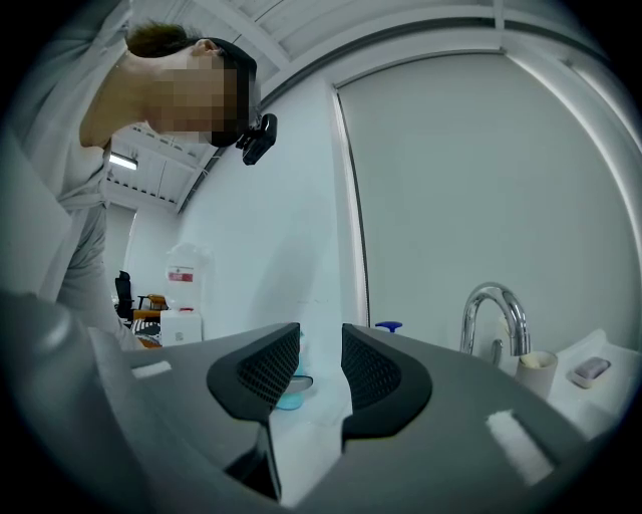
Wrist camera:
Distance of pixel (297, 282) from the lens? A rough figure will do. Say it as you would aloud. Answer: Four hundred eighty-two millimetres.
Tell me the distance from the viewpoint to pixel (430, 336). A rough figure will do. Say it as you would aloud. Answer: Three hundred fifty-eight millimetres.
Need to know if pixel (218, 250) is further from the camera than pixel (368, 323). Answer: Yep.
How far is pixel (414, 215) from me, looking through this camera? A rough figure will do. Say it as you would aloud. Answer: Four hundred fifty-eight millimetres.
